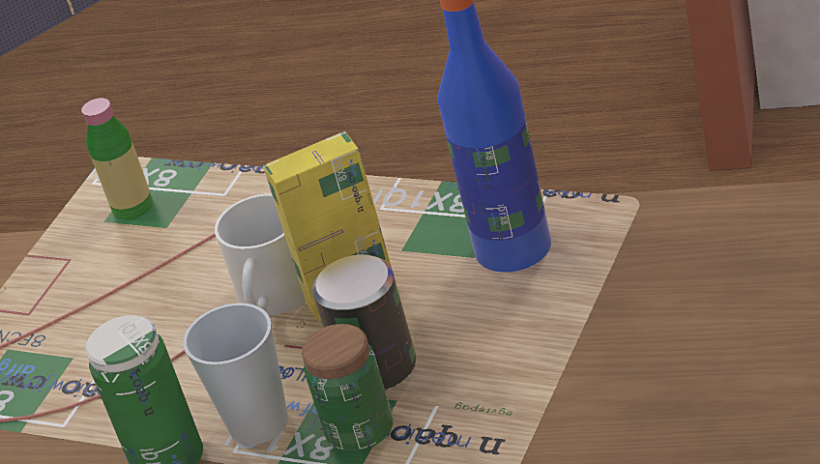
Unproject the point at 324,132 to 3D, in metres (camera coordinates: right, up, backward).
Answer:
(-0.166, 0.192, -3.816)

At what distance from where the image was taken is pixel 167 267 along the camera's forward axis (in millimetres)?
2010

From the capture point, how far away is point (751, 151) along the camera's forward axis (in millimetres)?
3494

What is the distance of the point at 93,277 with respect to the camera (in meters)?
2.02

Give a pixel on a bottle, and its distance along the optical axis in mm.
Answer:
(116, 161), 2043 mm

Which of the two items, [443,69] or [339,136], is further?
[443,69]

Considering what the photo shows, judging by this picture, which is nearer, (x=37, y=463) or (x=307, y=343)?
(x=307, y=343)

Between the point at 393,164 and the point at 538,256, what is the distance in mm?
1809

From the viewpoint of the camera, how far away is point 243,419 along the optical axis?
1751 mm

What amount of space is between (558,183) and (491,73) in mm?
1776

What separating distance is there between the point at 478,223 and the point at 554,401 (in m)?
0.21

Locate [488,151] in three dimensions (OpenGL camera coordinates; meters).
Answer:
(0.072, 0.074, -1.802)

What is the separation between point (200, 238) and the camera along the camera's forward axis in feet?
6.68

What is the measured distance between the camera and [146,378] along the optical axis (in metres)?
1.68

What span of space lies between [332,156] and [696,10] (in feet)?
5.21

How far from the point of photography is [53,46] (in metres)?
4.29

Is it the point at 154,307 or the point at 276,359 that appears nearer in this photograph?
the point at 276,359

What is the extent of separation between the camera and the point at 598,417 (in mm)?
1713
